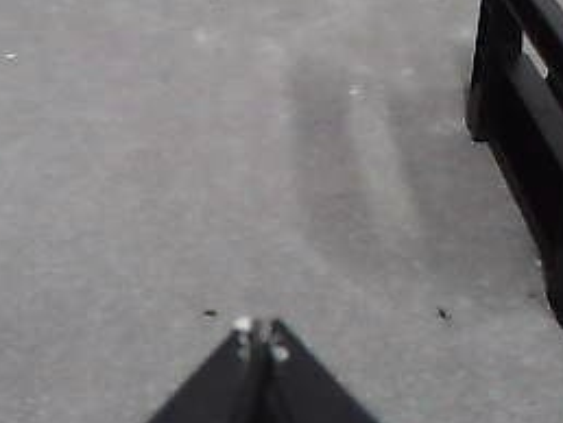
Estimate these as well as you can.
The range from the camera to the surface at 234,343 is 0.123 meters.
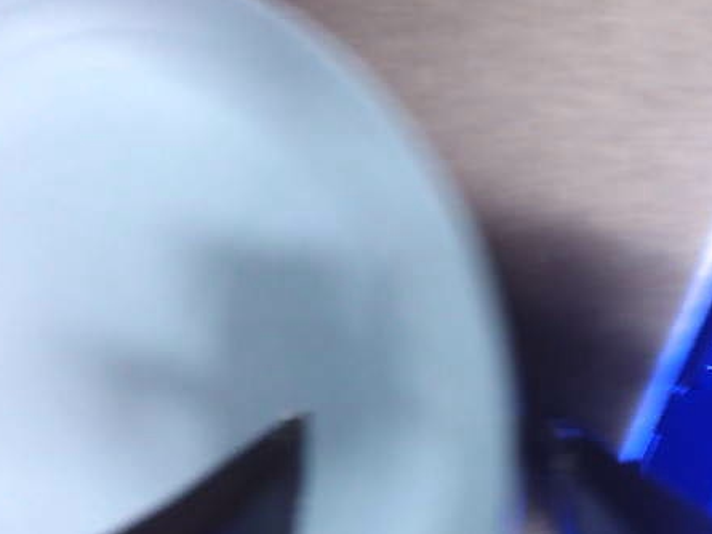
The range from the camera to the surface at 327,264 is 0.162 meters.
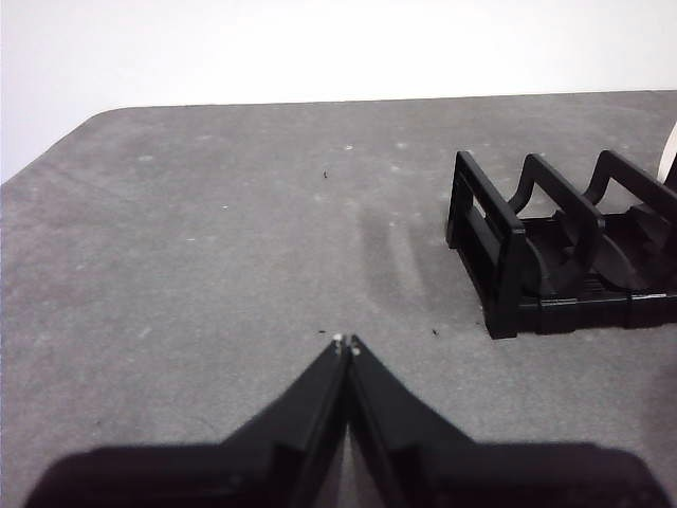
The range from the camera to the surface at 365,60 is 0.718 meters.
